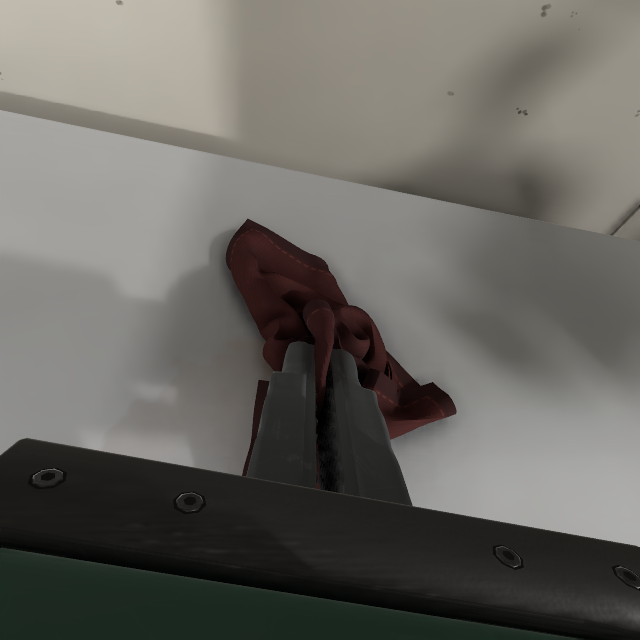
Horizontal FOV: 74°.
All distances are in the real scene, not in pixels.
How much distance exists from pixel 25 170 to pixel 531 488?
30.2cm

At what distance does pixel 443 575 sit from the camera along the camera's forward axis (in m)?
0.061

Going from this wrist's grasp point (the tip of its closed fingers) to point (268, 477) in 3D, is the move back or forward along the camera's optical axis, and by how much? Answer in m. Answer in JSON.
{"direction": "back", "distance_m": 0.095}

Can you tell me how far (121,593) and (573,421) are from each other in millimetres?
216

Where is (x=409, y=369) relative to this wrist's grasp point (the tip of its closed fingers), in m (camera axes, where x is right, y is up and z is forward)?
(0.045, -0.002, 0.022)

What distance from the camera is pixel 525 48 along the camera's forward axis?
0.882 ft

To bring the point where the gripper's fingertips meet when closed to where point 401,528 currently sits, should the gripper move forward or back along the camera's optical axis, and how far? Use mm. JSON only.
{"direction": "back", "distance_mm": 116}

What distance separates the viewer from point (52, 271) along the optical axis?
7.92 inches

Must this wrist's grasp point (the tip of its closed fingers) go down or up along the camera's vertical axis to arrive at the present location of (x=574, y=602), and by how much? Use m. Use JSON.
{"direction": "down", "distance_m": 0.018}

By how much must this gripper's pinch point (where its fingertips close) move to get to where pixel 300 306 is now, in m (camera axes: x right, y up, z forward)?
(-0.008, 0.029, 0.027)

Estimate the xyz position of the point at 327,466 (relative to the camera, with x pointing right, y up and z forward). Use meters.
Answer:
(0.002, -0.042, 0.121)

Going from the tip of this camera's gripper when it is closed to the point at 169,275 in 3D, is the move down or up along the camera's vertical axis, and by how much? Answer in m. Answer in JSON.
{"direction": "up", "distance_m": 0.045}

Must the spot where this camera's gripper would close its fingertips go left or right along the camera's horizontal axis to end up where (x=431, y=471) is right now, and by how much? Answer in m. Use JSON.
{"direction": "right", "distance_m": 0.049}

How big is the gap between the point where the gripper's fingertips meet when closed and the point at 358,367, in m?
0.019

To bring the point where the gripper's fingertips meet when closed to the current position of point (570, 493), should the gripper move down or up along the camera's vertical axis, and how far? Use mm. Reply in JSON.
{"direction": "down", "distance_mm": 54}

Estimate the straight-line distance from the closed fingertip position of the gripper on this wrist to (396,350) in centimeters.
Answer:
4.8

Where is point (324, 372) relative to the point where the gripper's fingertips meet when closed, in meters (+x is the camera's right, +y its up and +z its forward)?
(0.003, 0.004, -0.040)

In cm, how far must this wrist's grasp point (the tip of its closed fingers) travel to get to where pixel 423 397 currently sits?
5.1

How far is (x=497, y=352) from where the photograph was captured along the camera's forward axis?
0.221 metres

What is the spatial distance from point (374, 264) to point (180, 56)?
20.2 centimetres
